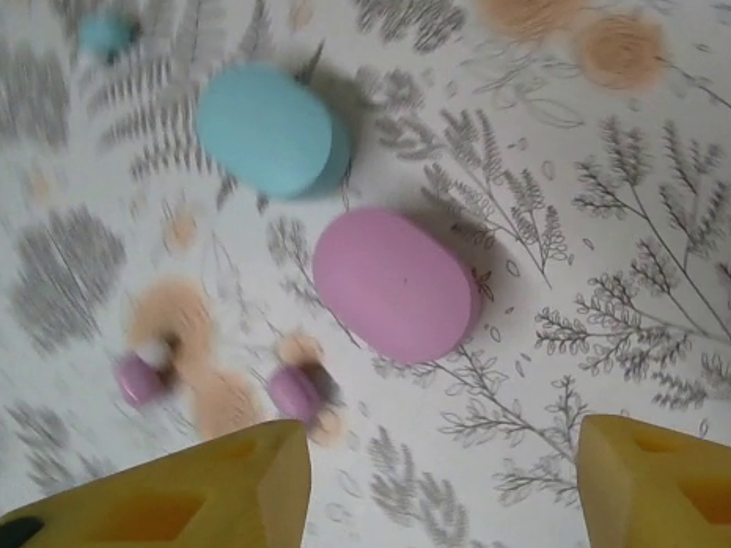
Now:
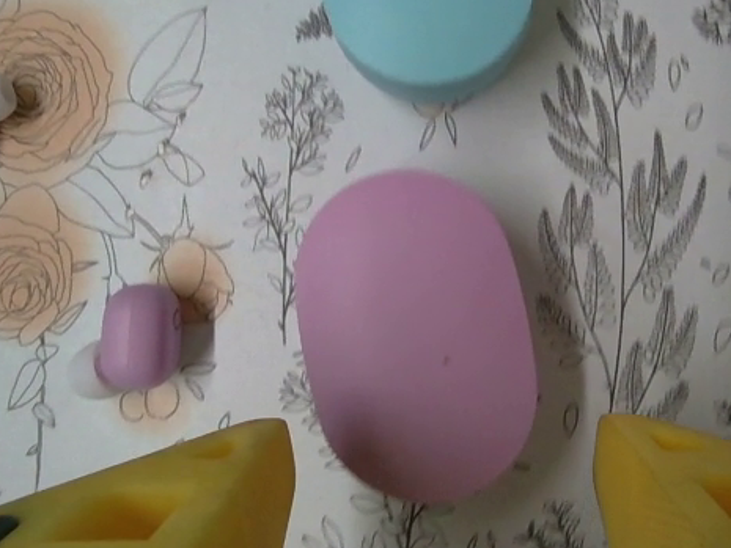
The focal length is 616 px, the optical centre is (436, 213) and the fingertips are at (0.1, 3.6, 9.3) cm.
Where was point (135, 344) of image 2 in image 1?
[290, 396]
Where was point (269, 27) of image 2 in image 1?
[245, 218]
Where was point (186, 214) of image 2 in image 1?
[273, 328]
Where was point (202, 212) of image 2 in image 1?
[279, 321]
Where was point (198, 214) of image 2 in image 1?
[278, 323]
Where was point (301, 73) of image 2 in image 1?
[273, 223]
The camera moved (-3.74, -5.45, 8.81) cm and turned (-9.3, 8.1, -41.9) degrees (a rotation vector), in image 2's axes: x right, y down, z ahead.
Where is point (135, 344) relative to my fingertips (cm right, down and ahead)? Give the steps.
Same point in image 1: (290, 396)
Lens distortion: small
With the camera's turn undone = (290, 396) rotated by (9.3, -8.1, 41.9) degrees = (151, 128)
Disparity in y = 128 - 344 = -216 px
Pixels from centre = 128 - 213 = -85 px
Depth = (focal length * move down - pixels from centre * move ahead) / disparity = (616 * (-5.45) - (-85) * 8.81) / (-216) = (-3357.2 - (-748.85)) / (-216) = -2608.35 / (-216) = 12.1 cm
Right of the camera = (x - centre x) * depth / focal length = (135 - 436) * 12.1 / 616 = -5.9 cm
Down from the camera = (y - centre y) * depth / focal length = (344 - 213) * 12.1 / 616 = 2.6 cm
Offset = (right, down, depth) - fingertips = (-5.9, 2.6, 12.1) - (0.1, 3.6, 9.3) = (-6.0, -1.0, 2.8) cm
Between the fingers? no
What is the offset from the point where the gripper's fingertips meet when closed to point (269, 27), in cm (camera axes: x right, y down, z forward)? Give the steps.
Same point in image 1: (245, 218)
Lens distortion: small
With the camera's turn undone = (245, 218) rotated by (9.3, -8.1, 41.9) degrees = (232, -49)
Disparity in y = -49 - 27 = -76 px
Pixels from centre = -49 - 213 = -262 px
Depth = (focal length * move down - pixels from centre * move ahead) / disparity = (616 * (-5.45) - (-262) * 8.81) / (-76) = (-3357.2 - (-2308.22)) / (-76) = -1048.98 / (-76) = 13.8 cm
Right of the camera = (x - centre x) * depth / focal length = (269 - 436) * 13.8 / 616 = -3.7 cm
Down from the camera = (y - centre y) * depth / focal length = (27 - 213) * 13.8 / 616 = -4.2 cm
Offset = (right, down, depth) - fingertips = (-3.7, -4.2, 13.8) - (0.1, 3.6, 9.3) = (-3.8, -7.8, 4.5) cm
Between the fingers? no
